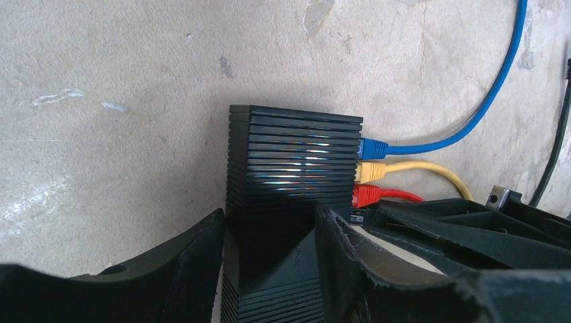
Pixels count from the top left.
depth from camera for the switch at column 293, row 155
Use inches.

5.4 inches

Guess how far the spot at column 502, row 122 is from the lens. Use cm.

27.7 centimetres

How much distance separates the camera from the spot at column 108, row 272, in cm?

7.0 centimetres

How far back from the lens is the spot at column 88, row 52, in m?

0.117 metres

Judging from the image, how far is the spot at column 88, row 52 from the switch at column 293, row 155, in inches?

3.8 inches

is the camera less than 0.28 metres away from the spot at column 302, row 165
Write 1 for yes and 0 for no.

1

